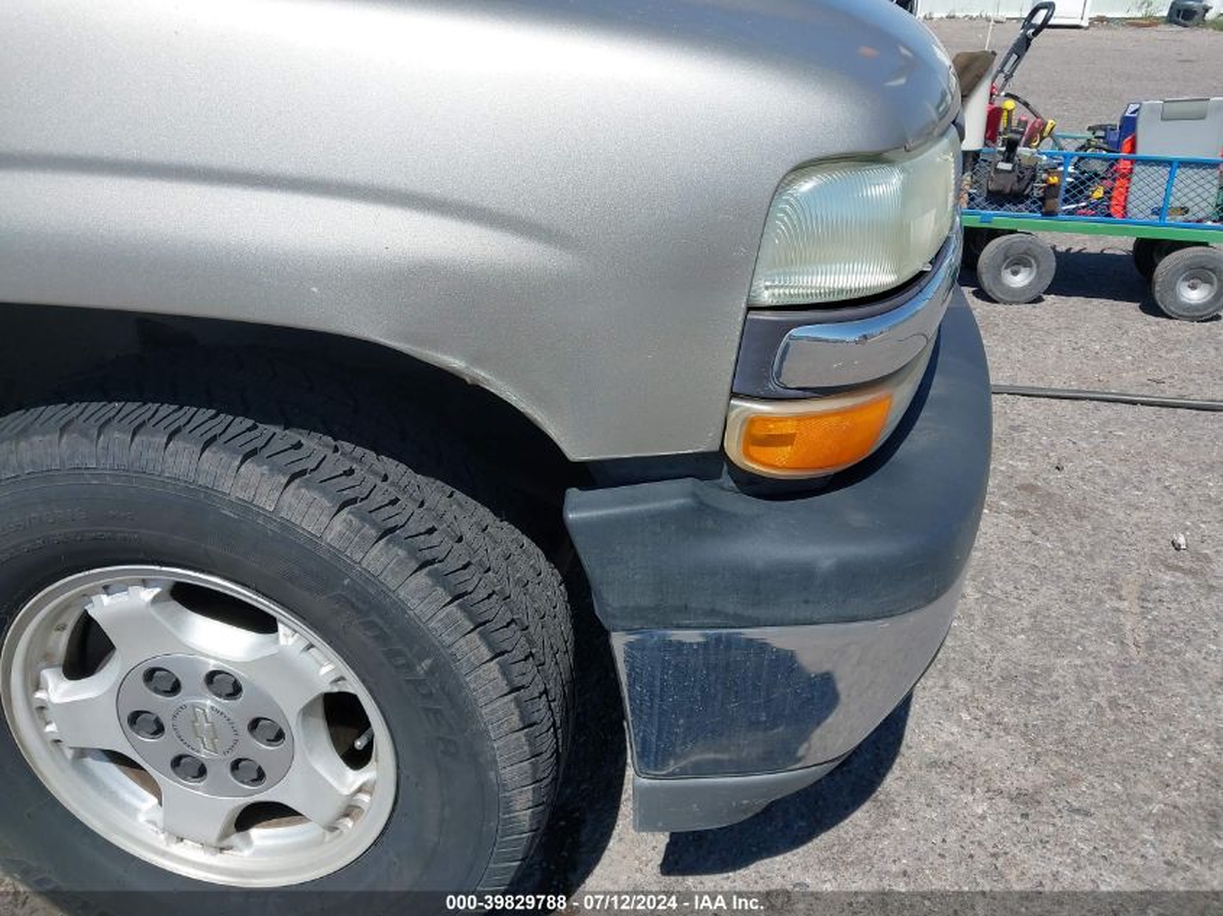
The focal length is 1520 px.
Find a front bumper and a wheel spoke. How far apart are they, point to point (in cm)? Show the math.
Front bumper: pixel (788, 601), depth ≈ 147.9 cm
Wheel spoke: pixel (139, 622), depth ≈ 158.7 cm
Difference in the image plane ≈ 66.7 cm
Depth difference = 158.7 - 147.9 = 10.8 cm
Distance = √(difference in the image plane² + depth difference²) = √(66.7² + 10.8²) = 67.6 cm
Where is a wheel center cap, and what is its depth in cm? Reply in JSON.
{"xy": [204, 725], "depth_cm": 163.8}
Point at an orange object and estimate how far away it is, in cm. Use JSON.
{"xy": [815, 437], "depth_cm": 147.3}
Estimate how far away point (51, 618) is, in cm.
162.7
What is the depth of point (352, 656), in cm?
153.7
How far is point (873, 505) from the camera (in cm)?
152.7
